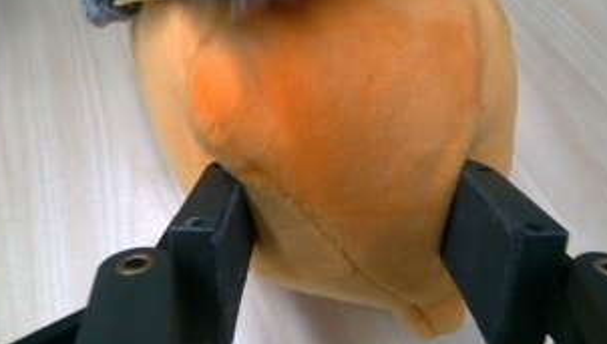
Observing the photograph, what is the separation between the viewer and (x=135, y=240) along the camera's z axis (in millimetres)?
184

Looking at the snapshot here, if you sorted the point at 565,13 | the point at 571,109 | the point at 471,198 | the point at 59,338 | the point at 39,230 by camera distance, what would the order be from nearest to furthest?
the point at 59,338 → the point at 471,198 → the point at 39,230 → the point at 571,109 → the point at 565,13

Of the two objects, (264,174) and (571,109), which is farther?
(571,109)

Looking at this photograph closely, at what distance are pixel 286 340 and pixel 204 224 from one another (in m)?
0.11

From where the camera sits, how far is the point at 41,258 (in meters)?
0.18

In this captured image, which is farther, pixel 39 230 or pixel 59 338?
pixel 39 230

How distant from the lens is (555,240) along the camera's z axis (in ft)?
0.23

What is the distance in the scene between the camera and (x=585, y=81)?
0.715 ft

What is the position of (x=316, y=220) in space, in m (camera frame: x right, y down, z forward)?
(0.003, 0.009, 0.085)

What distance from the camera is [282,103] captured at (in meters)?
0.08

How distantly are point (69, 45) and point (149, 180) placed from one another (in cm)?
10.7

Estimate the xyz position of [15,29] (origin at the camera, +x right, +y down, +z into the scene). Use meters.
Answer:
(-0.168, -0.083, 0.250)

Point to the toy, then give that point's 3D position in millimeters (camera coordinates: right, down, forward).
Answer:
(340,85), at (7, -16, 79)

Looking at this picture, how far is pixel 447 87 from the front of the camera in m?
0.08

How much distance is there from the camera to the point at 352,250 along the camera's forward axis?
88 millimetres

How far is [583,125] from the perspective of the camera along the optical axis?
0.20 m

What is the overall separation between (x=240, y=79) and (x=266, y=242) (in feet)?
0.11

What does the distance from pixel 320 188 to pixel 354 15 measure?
33 millimetres
